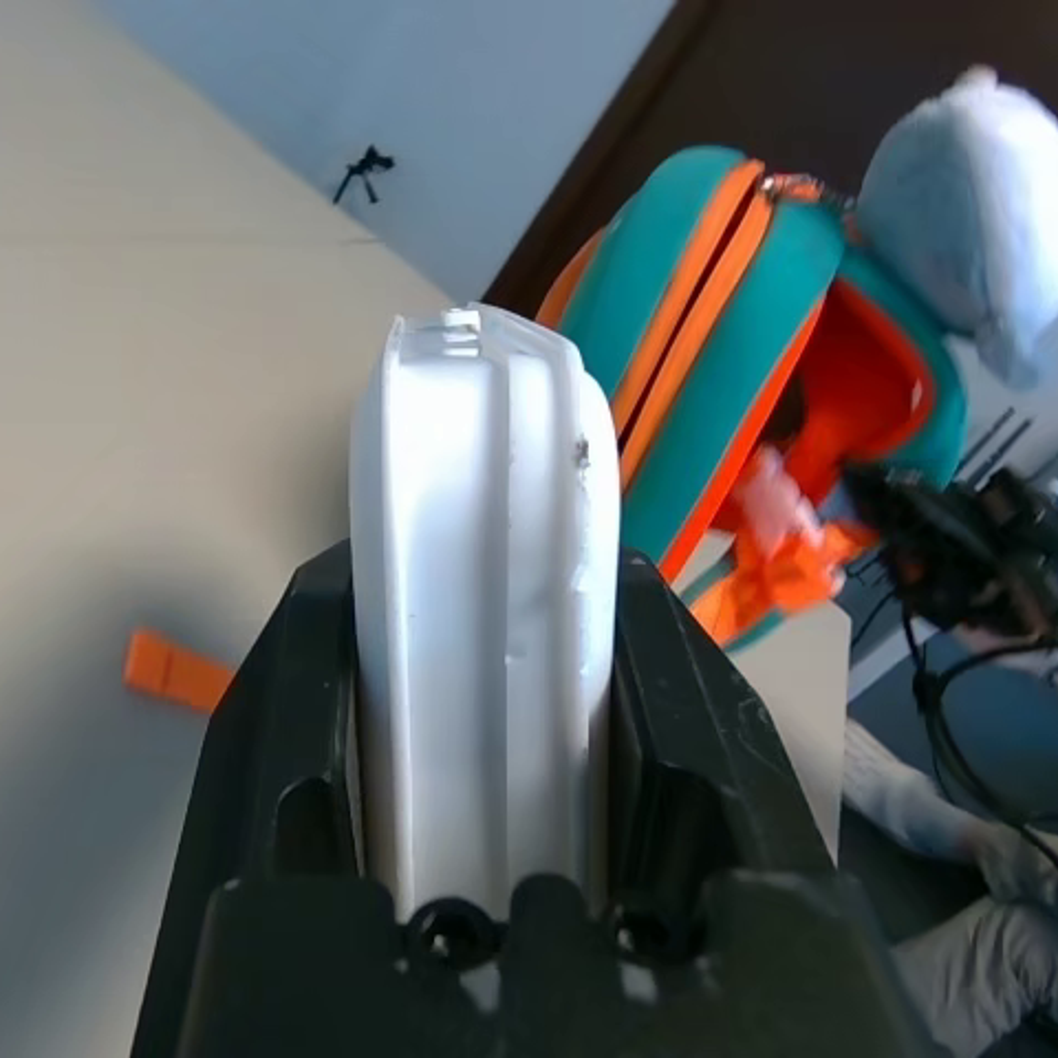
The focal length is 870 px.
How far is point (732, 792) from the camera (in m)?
0.073
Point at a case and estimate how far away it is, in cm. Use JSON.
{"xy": [488, 594], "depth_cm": 8.8}
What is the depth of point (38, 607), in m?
0.306
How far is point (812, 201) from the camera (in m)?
0.322
